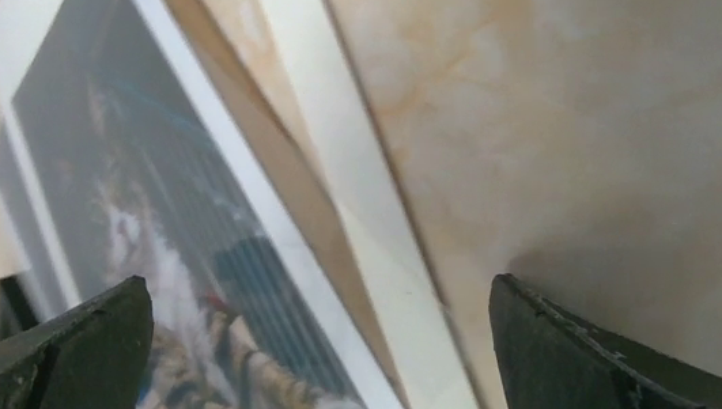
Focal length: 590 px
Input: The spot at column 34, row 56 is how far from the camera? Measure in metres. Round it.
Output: 0.33 m
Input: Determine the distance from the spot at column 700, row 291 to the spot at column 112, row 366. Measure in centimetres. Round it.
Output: 12 cm
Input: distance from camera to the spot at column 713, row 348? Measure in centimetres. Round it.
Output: 12 cm
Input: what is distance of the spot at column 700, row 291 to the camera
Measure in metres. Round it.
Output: 0.12 m
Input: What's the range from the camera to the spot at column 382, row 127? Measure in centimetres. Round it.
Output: 17 cm
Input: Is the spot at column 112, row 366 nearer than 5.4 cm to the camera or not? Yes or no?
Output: No
